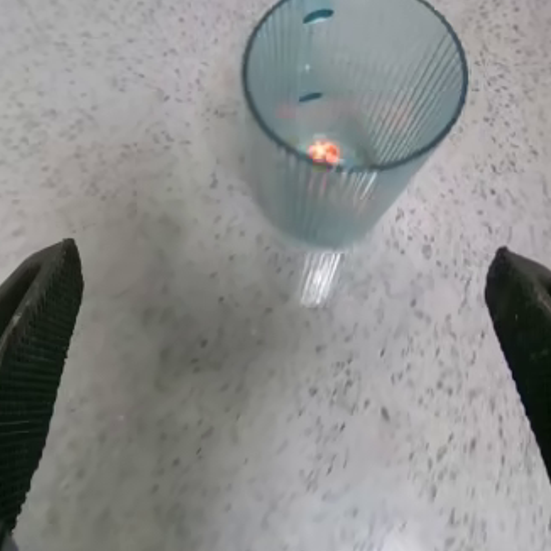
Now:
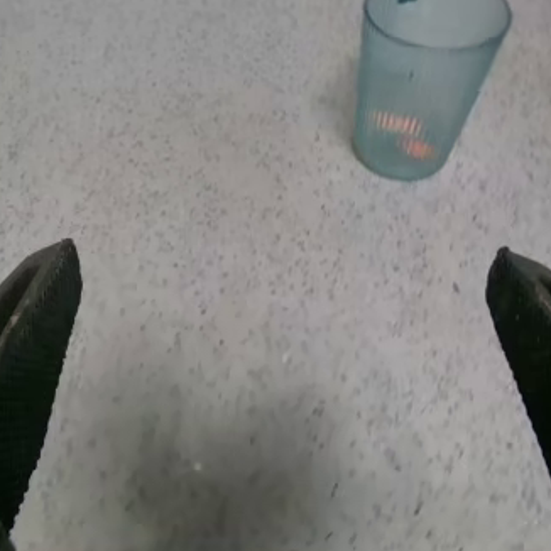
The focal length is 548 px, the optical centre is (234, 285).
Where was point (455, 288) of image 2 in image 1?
[385, 415]
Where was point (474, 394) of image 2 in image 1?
out of view
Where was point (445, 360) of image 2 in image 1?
[369, 522]
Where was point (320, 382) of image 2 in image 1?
out of view
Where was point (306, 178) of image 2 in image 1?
[201, 252]
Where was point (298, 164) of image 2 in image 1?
[190, 229]
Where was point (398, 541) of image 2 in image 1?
out of view
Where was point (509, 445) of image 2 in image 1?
out of view
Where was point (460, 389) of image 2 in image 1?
out of view
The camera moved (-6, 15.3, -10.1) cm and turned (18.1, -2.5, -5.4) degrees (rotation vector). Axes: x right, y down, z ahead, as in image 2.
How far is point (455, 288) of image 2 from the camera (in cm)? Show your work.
Match in image 1: (385, 415)
Lens distortion: small
Without the rotation = (385, 415) rotated by (-18.1, 2.5, 5.4) degrees = (411, 642)
Disparity in y = 642 - 288 = 354 px
Pixels from centre = 642 - 285 = 357 px
Depth = (focal length × move down - pixels from centre × move ahead) / disparity = (548 × 15.3 - 357 × (-10.1)) / 354 = (8384.4 - (-3605.7)) / 354 = 11990.1 / 354 = 33.9 cm
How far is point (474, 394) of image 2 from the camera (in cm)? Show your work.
Match in image 1: out of view, so can't triangulate
Depth by eye ≈ 30.0 cm
